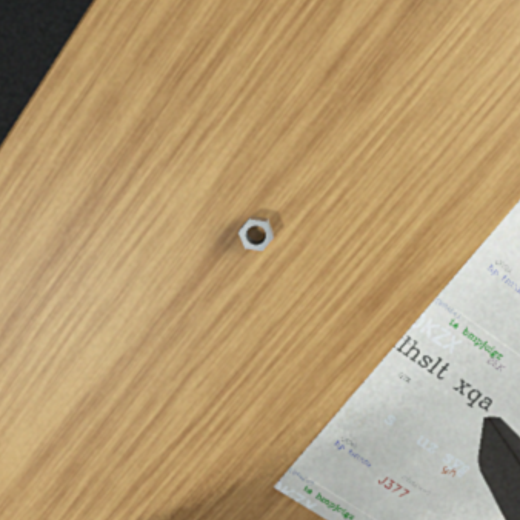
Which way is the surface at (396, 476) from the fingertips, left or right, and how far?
Probably 3.2 in to the right.
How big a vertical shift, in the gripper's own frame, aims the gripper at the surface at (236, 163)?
Estimate: 1.4 in up.
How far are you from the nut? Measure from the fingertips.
I'd put it at 6.5 in.
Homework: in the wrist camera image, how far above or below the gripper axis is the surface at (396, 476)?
Shift 6.2 in down to line up.
